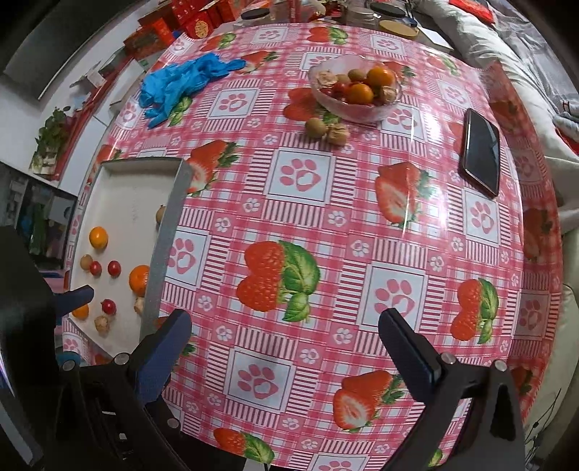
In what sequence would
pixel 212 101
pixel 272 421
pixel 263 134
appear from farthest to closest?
pixel 212 101, pixel 263 134, pixel 272 421

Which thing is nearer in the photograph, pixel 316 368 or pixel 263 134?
pixel 316 368

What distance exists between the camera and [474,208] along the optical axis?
215mm

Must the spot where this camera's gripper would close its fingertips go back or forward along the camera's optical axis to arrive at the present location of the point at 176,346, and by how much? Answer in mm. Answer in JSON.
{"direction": "back", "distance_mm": 40}

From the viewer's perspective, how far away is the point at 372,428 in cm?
18.7

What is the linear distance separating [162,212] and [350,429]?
354 mm

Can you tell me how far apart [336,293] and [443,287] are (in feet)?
0.431

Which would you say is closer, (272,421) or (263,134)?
(272,421)

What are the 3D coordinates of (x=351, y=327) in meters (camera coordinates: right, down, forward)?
(0.071, 0.085, 0.219)

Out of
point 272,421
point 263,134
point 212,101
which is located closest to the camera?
point 272,421

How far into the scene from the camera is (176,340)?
0.295ft

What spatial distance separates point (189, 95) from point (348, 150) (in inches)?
12.40

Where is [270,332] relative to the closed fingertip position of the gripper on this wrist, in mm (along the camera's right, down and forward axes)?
(-16, 56, 101)

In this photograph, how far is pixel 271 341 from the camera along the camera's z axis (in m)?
0.228

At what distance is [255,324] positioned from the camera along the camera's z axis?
0.768 feet

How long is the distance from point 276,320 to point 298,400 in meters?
0.102

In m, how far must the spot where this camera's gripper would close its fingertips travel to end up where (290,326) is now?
0.110

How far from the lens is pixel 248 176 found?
0.266m

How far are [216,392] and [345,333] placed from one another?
17.4 cm

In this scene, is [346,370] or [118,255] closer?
[346,370]

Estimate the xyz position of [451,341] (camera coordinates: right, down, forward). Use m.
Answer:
(0.201, 0.113, 0.194)

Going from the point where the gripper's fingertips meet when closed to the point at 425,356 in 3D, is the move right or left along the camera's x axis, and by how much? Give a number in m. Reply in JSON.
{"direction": "right", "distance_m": 0.052}

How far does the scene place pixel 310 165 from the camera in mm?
257

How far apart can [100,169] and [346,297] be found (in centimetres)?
44.7

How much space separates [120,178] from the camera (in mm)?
304

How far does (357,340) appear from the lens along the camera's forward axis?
215mm

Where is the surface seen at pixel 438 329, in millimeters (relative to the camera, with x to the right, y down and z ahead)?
(179, 95, 200)
